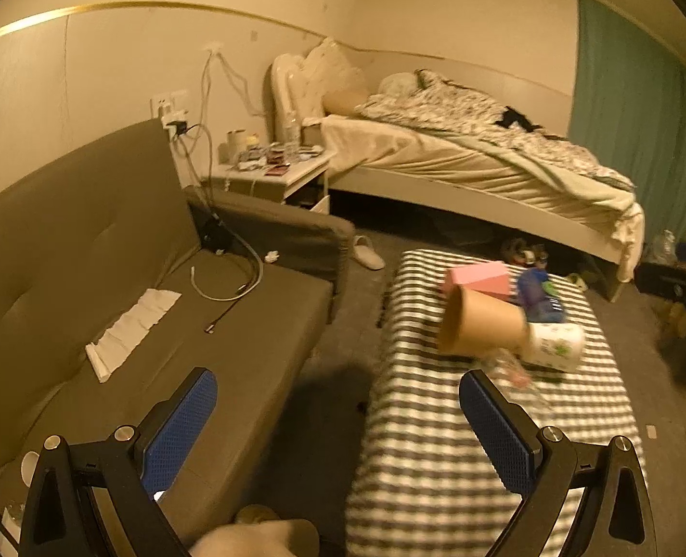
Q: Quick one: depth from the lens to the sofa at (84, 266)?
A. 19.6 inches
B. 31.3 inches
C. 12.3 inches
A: A.
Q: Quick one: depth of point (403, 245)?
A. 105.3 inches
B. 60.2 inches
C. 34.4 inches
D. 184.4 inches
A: B.
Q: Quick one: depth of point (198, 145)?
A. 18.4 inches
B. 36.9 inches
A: B.
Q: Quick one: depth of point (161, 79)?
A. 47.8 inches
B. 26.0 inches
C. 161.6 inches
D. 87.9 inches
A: B.
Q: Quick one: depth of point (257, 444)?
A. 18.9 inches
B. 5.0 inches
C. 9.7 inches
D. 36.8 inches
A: A.
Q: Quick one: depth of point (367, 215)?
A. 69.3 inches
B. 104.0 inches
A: A.
